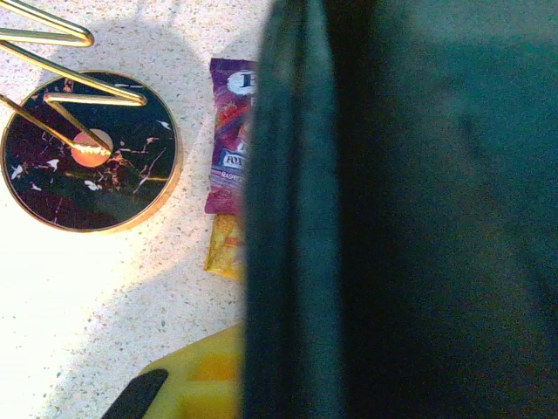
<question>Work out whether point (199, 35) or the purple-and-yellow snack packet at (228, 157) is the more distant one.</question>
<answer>point (199, 35)</answer>
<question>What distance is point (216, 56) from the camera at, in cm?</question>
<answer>about 35.4 cm</answer>
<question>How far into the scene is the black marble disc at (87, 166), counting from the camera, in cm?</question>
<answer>about 30.2 cm</answer>
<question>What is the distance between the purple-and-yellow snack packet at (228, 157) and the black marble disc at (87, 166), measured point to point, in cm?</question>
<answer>about 12.7 cm</answer>
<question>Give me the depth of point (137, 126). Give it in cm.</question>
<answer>about 31.2 cm</answer>
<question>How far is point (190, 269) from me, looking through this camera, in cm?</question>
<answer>about 31.6 cm</answer>
